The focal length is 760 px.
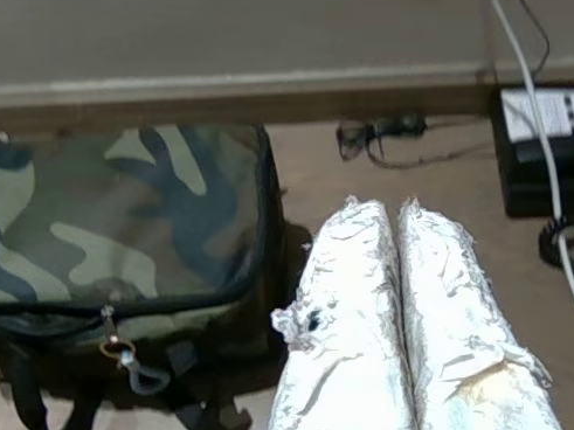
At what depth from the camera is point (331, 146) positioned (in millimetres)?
939

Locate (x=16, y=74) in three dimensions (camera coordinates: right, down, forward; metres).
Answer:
(-0.319, -0.165, 0.932)

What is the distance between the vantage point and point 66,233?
2.232ft

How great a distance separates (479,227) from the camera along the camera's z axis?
33.87 inches

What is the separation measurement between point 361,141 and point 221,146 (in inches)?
10.28

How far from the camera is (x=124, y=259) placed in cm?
66.7

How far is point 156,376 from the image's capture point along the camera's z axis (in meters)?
0.715

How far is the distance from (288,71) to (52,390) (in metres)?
0.446

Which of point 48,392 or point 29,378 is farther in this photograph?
point 48,392

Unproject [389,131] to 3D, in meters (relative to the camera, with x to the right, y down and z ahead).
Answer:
(0.127, -0.101, 0.936)

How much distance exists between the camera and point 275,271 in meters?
0.711

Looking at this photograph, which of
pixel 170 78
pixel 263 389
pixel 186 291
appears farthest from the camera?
pixel 170 78

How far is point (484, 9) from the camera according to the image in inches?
32.66

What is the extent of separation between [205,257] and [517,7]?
44.3 centimetres

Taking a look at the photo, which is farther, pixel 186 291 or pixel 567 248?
pixel 567 248

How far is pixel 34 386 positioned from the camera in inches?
25.85

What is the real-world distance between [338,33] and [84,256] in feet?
1.270

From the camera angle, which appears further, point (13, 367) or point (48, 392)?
point (48, 392)

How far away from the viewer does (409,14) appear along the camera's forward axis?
0.838 meters

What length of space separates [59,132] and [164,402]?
0.406 metres

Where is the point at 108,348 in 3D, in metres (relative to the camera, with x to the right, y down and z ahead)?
(-0.156, 0.118, 0.663)

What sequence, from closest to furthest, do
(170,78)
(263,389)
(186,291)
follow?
(186,291)
(263,389)
(170,78)

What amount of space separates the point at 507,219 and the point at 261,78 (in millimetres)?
334
